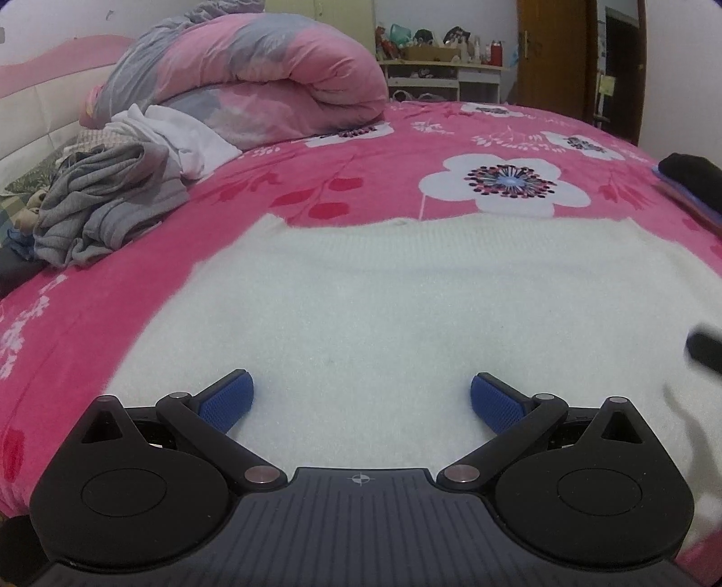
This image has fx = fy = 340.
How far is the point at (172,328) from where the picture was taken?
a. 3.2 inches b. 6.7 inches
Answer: b. 6.7 inches
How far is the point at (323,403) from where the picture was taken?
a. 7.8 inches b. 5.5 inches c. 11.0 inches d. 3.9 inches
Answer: b. 5.5 inches
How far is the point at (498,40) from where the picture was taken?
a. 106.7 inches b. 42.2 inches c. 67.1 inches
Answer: c. 67.1 inches
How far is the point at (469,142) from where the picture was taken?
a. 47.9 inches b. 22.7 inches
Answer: b. 22.7 inches
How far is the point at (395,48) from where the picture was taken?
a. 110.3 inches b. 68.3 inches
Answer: b. 68.3 inches
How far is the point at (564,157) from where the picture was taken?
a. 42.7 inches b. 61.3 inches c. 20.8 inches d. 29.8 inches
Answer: c. 20.8 inches
